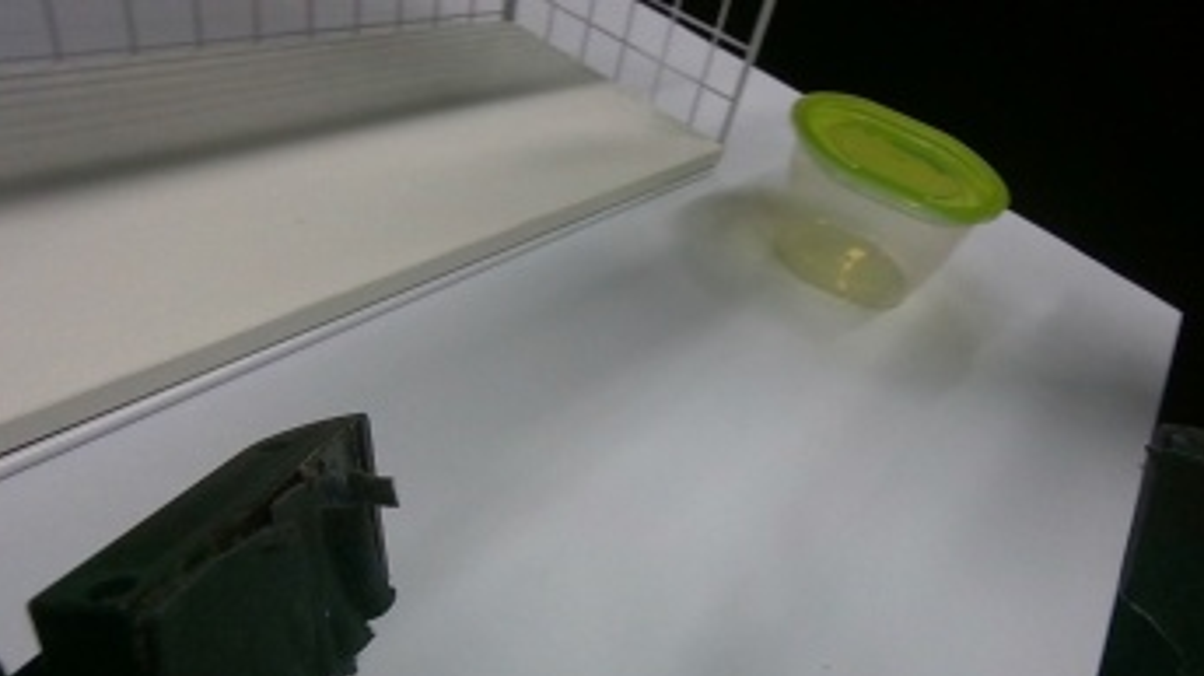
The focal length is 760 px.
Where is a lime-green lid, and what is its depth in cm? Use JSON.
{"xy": [880, 134], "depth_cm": 36.5}
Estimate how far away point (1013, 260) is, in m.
0.453
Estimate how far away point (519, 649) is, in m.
0.184
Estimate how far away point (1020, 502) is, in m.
0.286
